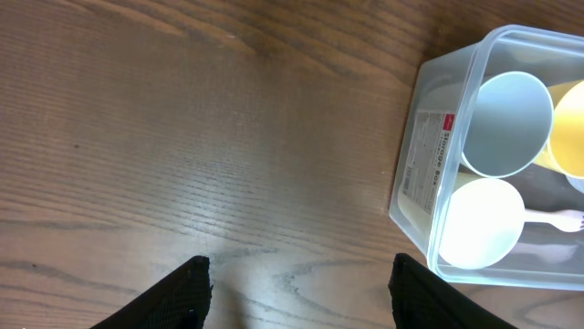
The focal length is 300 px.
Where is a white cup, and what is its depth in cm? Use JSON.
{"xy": [512, 120], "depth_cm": 23.6}
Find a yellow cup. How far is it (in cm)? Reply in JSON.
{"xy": [560, 158], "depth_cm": 22.8}
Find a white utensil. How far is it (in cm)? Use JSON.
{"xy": [567, 219], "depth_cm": 33.4}
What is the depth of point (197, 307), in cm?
9.1
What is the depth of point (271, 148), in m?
0.283
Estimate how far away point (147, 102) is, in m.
0.259
